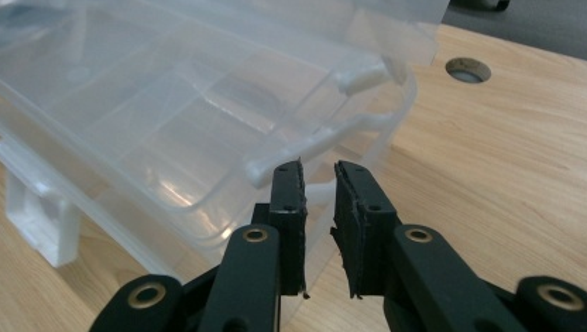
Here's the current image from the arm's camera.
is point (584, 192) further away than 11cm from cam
Yes.
